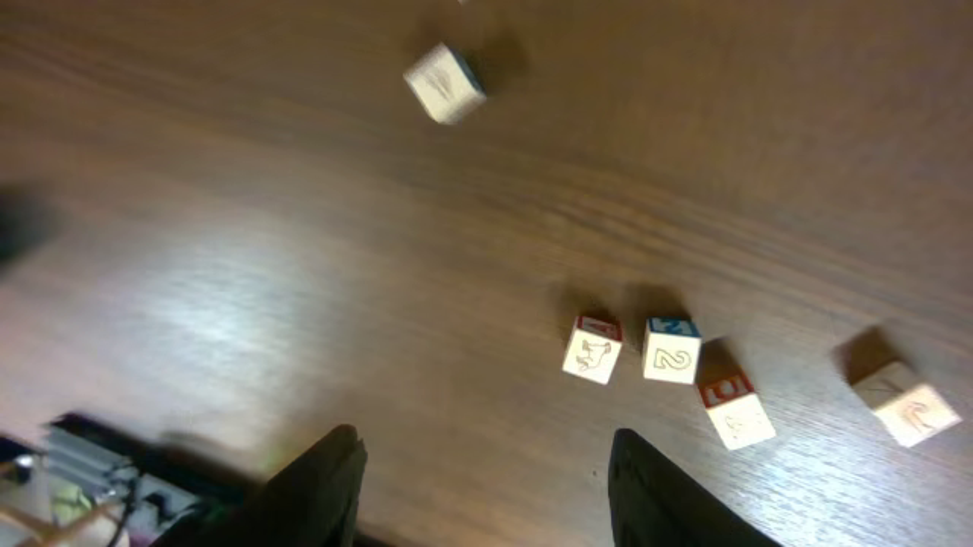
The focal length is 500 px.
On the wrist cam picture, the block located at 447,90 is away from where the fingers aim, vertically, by 4.8 cm up.
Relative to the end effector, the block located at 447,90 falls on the left.
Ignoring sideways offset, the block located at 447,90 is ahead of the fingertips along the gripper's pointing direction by 23.8 cm.
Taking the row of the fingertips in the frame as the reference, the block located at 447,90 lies above it.
